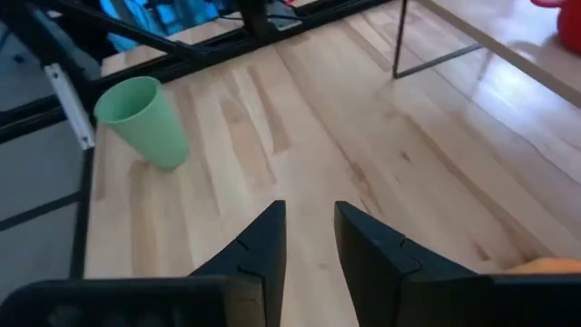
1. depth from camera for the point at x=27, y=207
46 cm
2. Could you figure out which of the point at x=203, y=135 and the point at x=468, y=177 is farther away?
The point at x=203, y=135
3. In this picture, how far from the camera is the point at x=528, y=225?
32 cm
